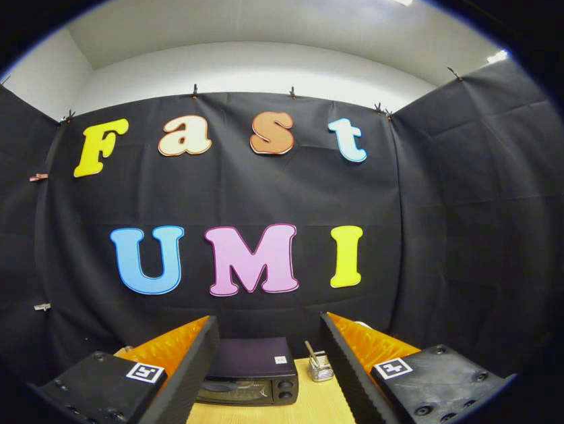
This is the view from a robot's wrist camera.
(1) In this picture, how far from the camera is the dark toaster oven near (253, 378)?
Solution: 37.2cm.
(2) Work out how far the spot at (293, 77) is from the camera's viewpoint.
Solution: 142.2cm.
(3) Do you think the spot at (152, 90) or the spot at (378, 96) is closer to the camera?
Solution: The spot at (152, 90).
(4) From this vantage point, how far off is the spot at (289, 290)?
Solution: 86.3cm.
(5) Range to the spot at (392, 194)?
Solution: 117.1cm.
